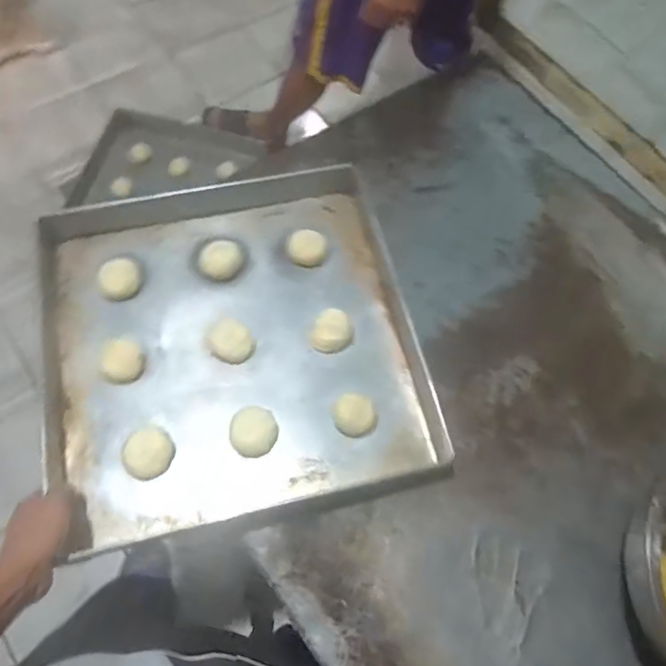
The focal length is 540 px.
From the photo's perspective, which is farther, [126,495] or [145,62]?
[145,62]

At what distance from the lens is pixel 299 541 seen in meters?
0.66

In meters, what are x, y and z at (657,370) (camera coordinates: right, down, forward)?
(0.453, 0.052, 0.750)

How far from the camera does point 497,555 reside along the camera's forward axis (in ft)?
2.17

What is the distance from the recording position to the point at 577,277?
831 mm

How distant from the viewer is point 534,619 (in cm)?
63.9

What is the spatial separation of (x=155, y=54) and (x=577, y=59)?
1643 millimetres

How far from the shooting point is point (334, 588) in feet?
2.10

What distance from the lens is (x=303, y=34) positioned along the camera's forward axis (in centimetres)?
127.7

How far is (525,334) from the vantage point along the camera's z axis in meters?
0.84

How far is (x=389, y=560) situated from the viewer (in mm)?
653

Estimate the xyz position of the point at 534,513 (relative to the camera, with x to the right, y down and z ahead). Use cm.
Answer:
(25.4, 22.8, 67.8)

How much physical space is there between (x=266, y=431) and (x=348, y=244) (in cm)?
31.5

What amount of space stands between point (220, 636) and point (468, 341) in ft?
1.59

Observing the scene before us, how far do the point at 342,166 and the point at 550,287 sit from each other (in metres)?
0.37

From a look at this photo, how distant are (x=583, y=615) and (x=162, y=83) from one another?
2.09 m

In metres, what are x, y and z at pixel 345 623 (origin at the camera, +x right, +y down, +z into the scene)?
(0.014, 0.337, 0.623)

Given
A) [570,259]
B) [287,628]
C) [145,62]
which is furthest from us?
[145,62]

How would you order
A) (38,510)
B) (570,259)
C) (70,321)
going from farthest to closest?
(570,259), (70,321), (38,510)

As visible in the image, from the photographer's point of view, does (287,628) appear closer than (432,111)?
Yes

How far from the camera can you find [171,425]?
688 millimetres

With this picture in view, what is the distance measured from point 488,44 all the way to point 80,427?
5.947 feet

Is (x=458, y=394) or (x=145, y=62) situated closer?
(x=458, y=394)
